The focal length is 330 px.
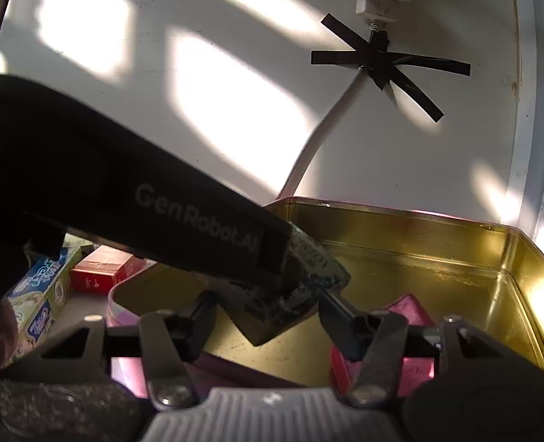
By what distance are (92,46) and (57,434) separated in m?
0.481

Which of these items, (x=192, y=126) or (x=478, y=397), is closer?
(x=478, y=397)

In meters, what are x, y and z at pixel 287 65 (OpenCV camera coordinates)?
(0.019, -0.196, 0.379)

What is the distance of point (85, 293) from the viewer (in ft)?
0.944

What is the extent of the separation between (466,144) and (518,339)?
0.295m

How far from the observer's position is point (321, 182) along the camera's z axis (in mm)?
431

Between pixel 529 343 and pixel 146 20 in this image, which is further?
pixel 146 20

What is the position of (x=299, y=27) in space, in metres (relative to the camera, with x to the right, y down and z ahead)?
(0.034, -0.245, 0.362)

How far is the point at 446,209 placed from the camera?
1.443ft

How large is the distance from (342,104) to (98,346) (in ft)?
1.300

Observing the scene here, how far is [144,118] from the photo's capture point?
0.401 metres

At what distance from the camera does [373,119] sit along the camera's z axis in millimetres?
402

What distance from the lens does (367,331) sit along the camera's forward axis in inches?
3.67

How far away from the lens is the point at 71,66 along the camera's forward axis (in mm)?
370

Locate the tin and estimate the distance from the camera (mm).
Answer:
(418, 239), 364 mm

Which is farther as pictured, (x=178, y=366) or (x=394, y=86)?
(x=394, y=86)

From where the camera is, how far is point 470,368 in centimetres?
5.8

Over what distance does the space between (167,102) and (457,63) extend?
404mm
